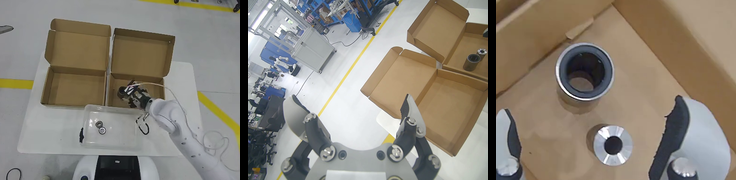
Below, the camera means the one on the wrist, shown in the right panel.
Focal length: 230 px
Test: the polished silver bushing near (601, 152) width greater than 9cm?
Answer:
no
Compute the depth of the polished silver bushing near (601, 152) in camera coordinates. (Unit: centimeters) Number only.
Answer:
20.7
